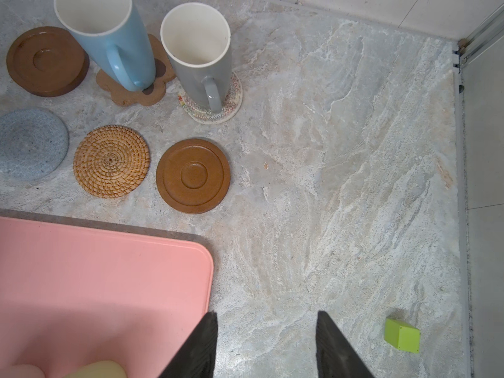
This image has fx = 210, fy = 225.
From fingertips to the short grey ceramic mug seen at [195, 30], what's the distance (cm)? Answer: Around 32.4 centimetres to the short grey ceramic mug seen at [195, 30].
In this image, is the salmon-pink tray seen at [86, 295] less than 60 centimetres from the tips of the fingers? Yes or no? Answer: yes
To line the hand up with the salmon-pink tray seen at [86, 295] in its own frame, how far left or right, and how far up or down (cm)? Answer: To line the gripper up with the salmon-pink tray seen at [86, 295] in its own frame, it should move 23.6 centimetres left and 14.8 centimetres down.
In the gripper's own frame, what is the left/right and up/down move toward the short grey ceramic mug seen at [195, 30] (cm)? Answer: To center the short grey ceramic mug seen at [195, 30] on the tool axis, the gripper moves 8.1 centimetres left and 15.0 centimetres up.
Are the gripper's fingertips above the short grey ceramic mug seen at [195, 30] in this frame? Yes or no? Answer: No.
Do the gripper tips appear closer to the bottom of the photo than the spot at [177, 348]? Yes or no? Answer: No.
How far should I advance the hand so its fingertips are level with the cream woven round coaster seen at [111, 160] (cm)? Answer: Still 25.3 centimetres.
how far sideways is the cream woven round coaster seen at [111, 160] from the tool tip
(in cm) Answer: 22.2 centimetres left, roughly.
